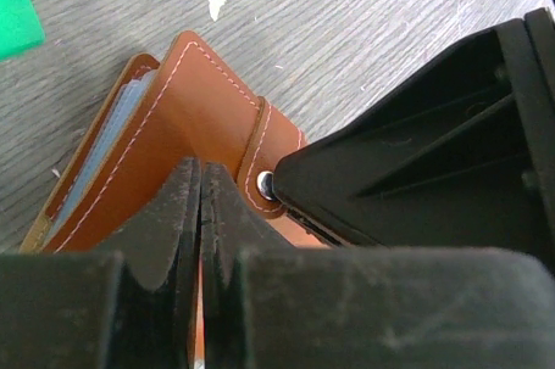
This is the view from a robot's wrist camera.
The remaining forward travel before the fingers are even with the card holder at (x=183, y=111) is 0.5in.
